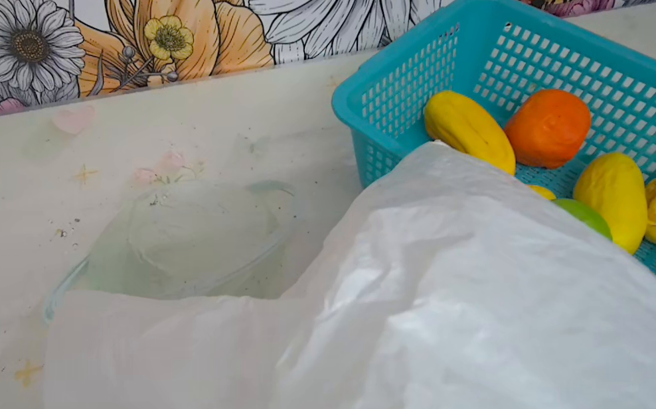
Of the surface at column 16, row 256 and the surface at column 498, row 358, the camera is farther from the surface at column 16, row 256.
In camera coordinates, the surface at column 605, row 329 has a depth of 9.3 centimetres.
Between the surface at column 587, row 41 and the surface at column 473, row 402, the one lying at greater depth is the surface at column 587, row 41.
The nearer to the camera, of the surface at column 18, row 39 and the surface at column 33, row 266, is the surface at column 33, row 266.
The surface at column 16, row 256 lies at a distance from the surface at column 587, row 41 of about 60.8 centimetres.
